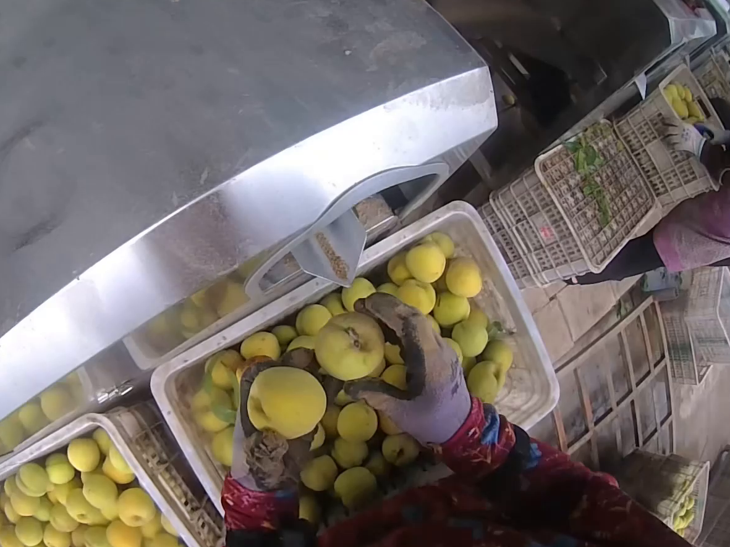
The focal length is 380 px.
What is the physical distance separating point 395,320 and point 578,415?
1.76m

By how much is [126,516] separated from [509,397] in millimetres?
692

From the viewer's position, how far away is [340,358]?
0.31 meters

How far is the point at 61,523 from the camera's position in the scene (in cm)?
41.9

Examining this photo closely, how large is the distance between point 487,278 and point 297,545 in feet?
1.58

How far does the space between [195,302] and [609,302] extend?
179.1 centimetres

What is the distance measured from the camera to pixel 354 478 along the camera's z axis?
0.52 m

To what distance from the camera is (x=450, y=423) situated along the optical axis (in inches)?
12.16

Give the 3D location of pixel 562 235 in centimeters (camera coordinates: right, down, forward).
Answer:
(57.9, -11.7, 99.6)

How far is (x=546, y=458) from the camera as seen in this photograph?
32.5cm

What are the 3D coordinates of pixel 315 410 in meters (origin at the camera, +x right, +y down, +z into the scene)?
(-0.039, 0.112, 0.297)

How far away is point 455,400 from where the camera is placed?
31.0 cm

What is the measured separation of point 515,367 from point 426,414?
395 millimetres

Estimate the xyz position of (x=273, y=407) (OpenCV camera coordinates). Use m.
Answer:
(-0.069, 0.103, 0.274)

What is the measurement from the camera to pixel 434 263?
0.57 m

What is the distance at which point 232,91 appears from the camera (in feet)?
0.63

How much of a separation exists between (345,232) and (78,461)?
1.862ft

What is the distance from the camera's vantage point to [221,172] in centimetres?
18.4
